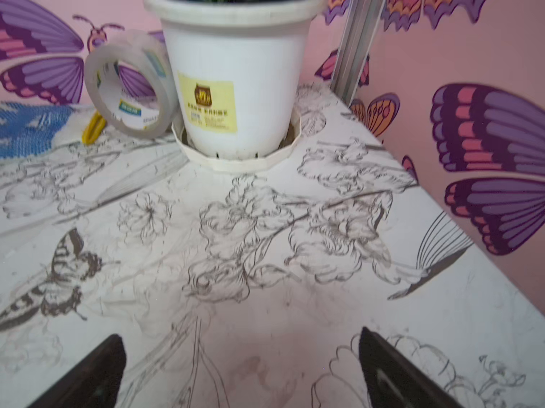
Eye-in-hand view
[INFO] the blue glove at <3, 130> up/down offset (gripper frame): up by 3.4 cm
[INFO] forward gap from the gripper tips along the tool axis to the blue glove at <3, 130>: 27.0 cm
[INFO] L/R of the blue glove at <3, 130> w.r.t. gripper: left
